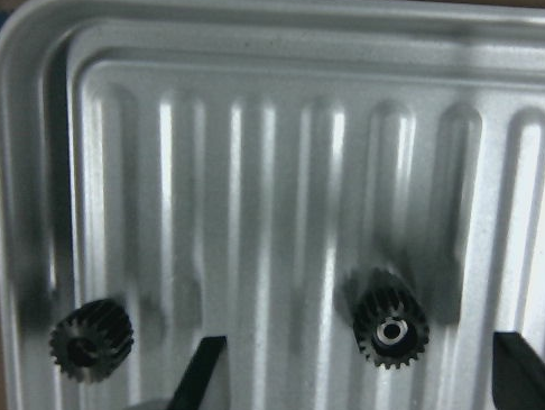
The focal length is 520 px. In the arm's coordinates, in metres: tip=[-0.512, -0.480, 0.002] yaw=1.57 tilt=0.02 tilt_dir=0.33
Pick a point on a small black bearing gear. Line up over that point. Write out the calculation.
Small black bearing gear: at (91, 339)
Going straight down, the gripper lands at: (357, 348)
Offset right in the picture: about -0.076 m
Offset up in the picture: about 0.012 m
Picture right, in the arm's axes = (cos(yaw), sin(yaw)) = (cos(1.57), sin(1.57)) = (0.001, 1.000)
Picture up, in the arm's axes = (-sin(yaw), cos(yaw)) = (-1.000, 0.001)
Move = offset right * picture right + offset up * picture up = -0.076 * (0.001, 1.000) + 0.012 * (-1.000, 0.001) = (-0.012, -0.076) m
Target = tip + move = (-0.512, -0.480) + (-0.012, -0.076) = (-0.524, -0.556) m
Distance to move = sqrt((-0.012)^2 + (-0.076)^2) = 0.077 m
Lined up to begin with (within 0.02 m)? 0.077 >= 0.02, so no
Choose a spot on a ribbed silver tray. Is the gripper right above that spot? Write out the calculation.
Ribbed silver tray: at (213, 156)
Going straight down, the gripper lands at: (357, 348)
Offset right in the picture: about -0.041 m
Offset up in the picture: about 0.062 m
Picture right, in the arm's axes = (cos(yaw), sin(yaw)) = (cos(1.57), sin(1.57)) = (0.001, 1.000)
Picture up, in the arm's axes = (-sin(yaw), cos(yaw)) = (-1.000, 0.001)
Move = offset right * picture right + offset up * picture up = -0.041 * (0.001, 1.000) + 0.062 * (-1.000, 0.001) = (-0.062, -0.041) m
Target = tip + move = (-0.512, -0.480) + (-0.062, -0.041) = (-0.574, -0.521) m
Distance to move = sqrt((-0.062)^2 + (-0.041)^2) = 0.074 m
Lined up (within 0.02 m)? 0.074 >= 0.02, so no
